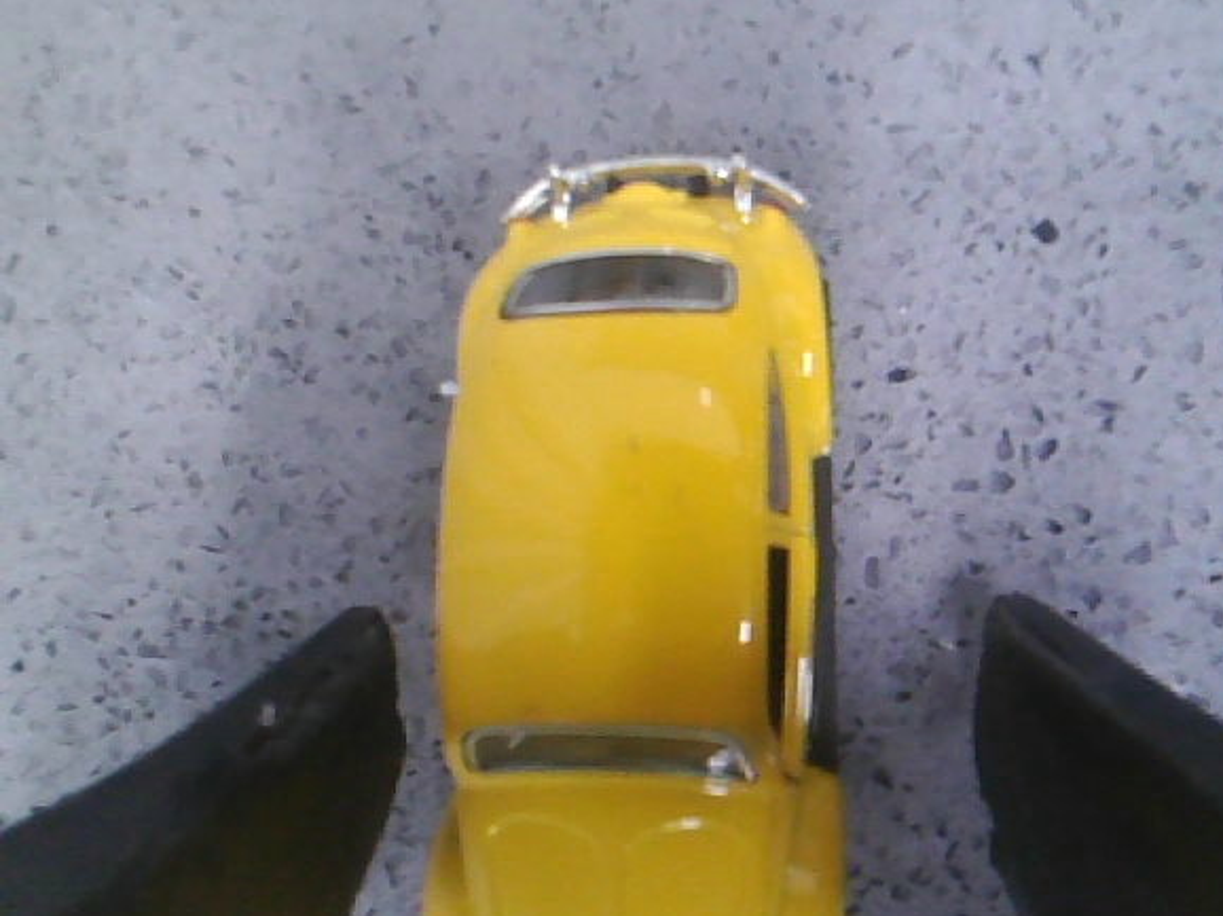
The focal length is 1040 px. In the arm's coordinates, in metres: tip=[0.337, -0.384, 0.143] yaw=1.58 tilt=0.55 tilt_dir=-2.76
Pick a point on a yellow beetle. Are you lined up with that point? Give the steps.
Yellow beetle: pixel (642, 830)
Going straight down, the gripper lands at: (674, 725)
Gap right in the image ≈ -0.001 m
Gap up in the image ≈ -0.008 m
Image right, in the arm's axes = (cos(yaw), sin(yaw)) = (cos(1.58), sin(1.58)) = (-0.009, 1.000)
Image up, in the arm's axes = (-sin(yaw), cos(yaw)) = (-1.000, -0.009)
Move = gap right × image right + gap up × image up = -0.001 × (-0.009, 1.000) + (-0.008) × (-1.000, -0.009) = (0.008, -0.001) m
Goal = tip + move = (0.337, -0.384) + (0.008, -0.001) = (0.345, -0.385) m
Length of the move = √(0.008² + (-0.001)²) = 0.008 m
Lined up (within 0.02 m)? 0.008 < 0.02, so yes
